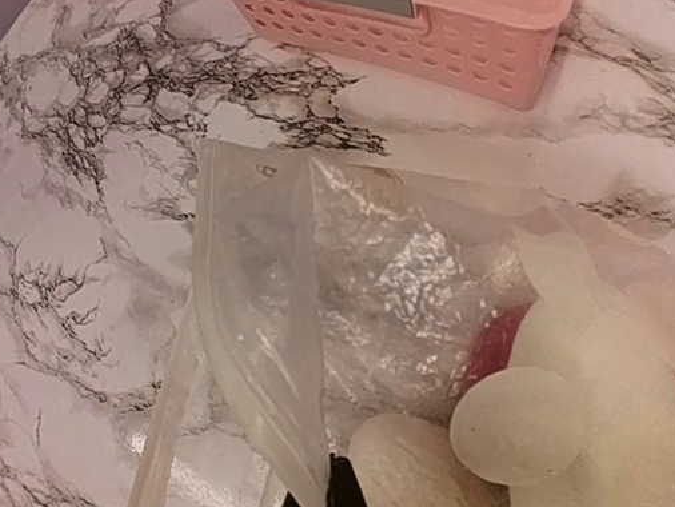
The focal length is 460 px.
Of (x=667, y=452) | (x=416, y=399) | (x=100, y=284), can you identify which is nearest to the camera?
(x=667, y=452)

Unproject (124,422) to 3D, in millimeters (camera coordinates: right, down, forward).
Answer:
(-126, 102, 243)

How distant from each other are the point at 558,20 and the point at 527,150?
0.279ft

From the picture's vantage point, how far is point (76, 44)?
1.224ft

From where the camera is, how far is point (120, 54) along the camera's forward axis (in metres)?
0.345

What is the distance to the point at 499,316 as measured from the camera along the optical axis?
0.751 feet

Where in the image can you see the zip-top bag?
(292, 319)

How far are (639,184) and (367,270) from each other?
0.522ft

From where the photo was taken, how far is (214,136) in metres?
0.286

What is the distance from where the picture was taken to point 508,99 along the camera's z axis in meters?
0.233

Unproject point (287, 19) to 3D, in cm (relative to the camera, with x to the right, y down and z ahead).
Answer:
(-2.9, -14.2, 25.3)

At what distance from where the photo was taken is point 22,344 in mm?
282

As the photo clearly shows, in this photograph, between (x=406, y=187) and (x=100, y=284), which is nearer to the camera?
(x=406, y=187)

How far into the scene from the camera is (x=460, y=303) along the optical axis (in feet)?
0.784

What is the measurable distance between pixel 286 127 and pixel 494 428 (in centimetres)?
20.4

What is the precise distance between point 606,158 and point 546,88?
5.4 cm

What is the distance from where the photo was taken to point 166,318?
25.6 cm

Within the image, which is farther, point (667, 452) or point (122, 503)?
point (122, 503)
